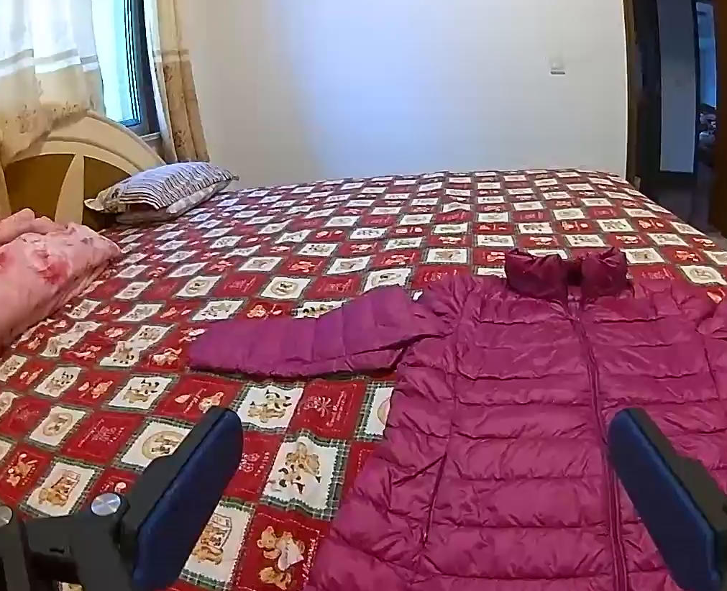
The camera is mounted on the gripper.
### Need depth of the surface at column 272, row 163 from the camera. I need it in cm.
Roughly 264.2 centimeters

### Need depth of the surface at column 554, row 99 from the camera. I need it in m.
Roughly 2.211 meters

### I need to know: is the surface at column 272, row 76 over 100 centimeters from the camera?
Yes

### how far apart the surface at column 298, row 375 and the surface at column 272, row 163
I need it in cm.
Roughly 232.2 centimeters

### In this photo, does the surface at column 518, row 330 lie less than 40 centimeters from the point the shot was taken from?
No

